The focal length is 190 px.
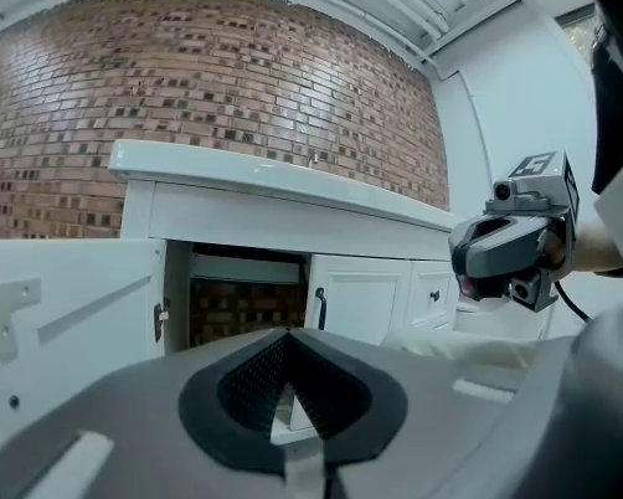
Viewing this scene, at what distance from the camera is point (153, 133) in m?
0.54

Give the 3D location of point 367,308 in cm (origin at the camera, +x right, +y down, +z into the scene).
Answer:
(13.3, 13.8, 42.9)

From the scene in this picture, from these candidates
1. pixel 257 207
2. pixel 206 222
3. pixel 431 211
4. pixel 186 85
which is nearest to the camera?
pixel 206 222

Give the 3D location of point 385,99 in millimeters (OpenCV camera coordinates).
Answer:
(554, -1049, 1082)

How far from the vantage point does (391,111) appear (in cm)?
110.6

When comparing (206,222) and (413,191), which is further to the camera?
(413,191)

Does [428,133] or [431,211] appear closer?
[431,211]

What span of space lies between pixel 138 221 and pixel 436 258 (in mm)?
731

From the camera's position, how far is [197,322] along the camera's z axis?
26.84 inches

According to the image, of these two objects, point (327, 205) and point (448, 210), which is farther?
point (448, 210)

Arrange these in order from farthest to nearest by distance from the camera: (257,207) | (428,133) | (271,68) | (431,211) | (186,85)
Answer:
(428,133) → (271,68) → (186,85) → (431,211) → (257,207)

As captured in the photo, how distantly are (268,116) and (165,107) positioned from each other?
478 mm

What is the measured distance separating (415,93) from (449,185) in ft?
2.82

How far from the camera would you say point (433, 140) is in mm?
1339

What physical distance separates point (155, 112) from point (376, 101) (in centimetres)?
130.2

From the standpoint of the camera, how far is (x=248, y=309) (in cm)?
78.1

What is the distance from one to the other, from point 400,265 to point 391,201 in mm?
169

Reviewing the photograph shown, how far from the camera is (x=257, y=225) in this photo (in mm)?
309

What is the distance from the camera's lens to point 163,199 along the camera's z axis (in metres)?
0.24

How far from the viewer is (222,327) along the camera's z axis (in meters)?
0.73

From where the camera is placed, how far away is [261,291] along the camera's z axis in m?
0.80

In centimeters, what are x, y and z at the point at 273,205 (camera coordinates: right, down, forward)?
(-6.6, -7.8, 31.8)

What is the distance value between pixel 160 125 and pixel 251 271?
745 mm
